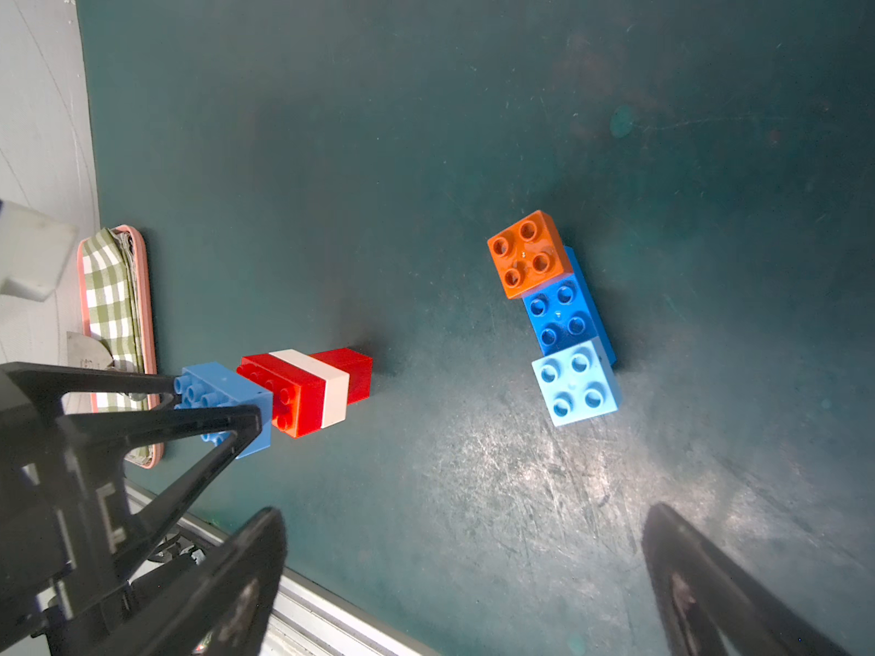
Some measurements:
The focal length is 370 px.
Question: How wide is the orange brick at x=529, y=256, so I know how far to open the claw? (in centimetres) No need to be exact.
Answer: 3 centimeters.

